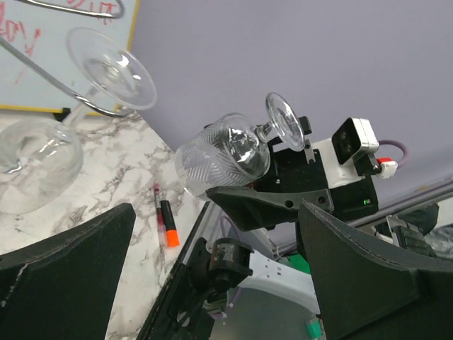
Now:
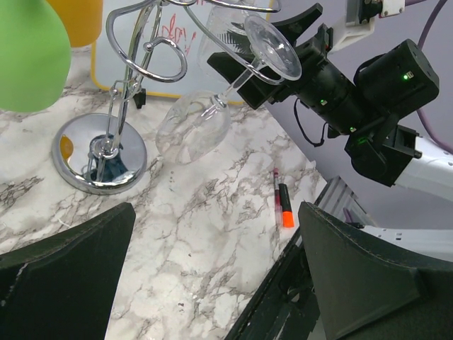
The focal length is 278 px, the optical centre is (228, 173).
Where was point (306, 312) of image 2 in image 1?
[197, 333]
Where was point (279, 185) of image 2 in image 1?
[161, 202]
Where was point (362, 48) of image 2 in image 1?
[233, 62]
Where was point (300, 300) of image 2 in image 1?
[191, 323]
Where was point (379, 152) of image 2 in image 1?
moved
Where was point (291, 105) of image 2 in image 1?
[169, 115]
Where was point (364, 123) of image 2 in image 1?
moved
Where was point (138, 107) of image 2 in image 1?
out of view
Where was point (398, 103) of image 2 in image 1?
moved
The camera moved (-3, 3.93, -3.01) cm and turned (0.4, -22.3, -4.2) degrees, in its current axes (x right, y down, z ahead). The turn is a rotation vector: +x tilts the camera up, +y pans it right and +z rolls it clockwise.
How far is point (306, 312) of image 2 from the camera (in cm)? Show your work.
Match in image 1: (197, 333)
Lens distortion: small
With the camera's turn undone = (197, 333) rotated by (-0.4, 22.3, 4.2) degrees = (295, 341)
Parallax in y = 341 - 312 = 29 px
Pixels from centre = 341 - 173 = 168 px
Depth = (focal length * move down - pixels from centre * move ahead) / parallax = (278 * 3.93 - 168 * (-3.01)) / 29 = (1092.54 - (-505.68)) / 29 = 1598.22 / 29 = 55.1 cm
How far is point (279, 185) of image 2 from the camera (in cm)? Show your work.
Match in image 1: (161, 202)
Lens distortion: small
With the camera's turn undone = (161, 202) rotated by (-0.4, 22.3, 4.2) degrees = (269, 203)
Parallax in y = 203 - 185 = 18 px
Pixels from centre = 203 - 173 = 30 px
Depth = (focal length * move down - pixels from centre * move ahead) / parallax = (278 * 3.93 - 30 * (-3.01)) / 18 = (1092.54 - (-90.3)) / 18 = 1182.84 / 18 = 65.7 cm
